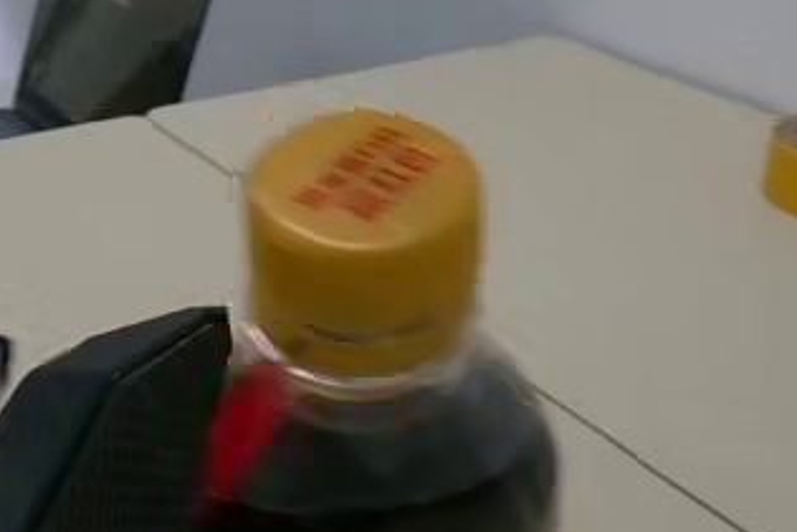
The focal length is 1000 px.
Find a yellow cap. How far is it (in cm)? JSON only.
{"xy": [360, 198], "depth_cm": 11.2}
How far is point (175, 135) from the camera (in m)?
0.643
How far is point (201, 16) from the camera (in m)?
0.809
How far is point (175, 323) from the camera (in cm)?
9.3
